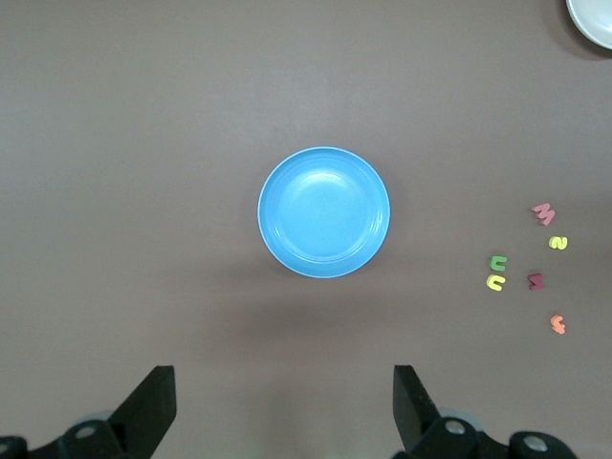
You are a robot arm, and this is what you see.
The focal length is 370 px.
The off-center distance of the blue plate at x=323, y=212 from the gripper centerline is 3cm right.
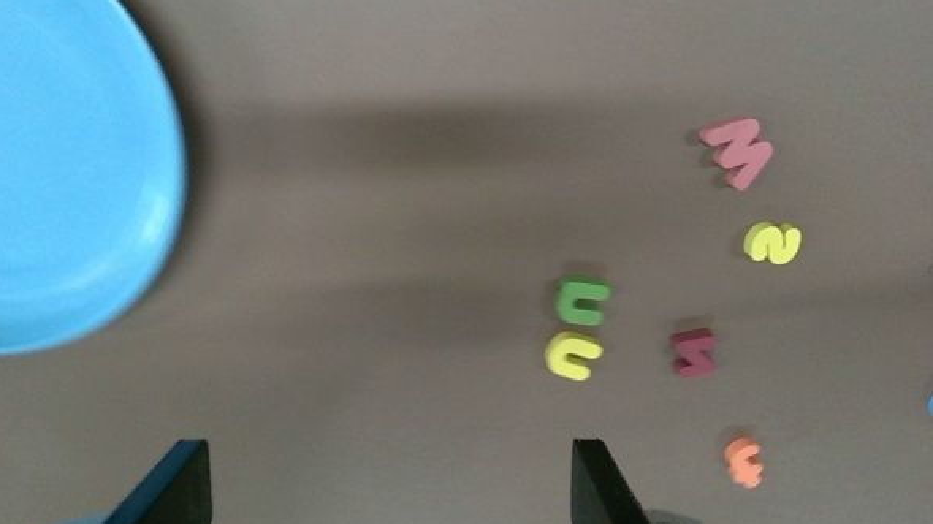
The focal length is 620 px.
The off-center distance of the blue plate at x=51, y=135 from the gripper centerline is 16cm left.
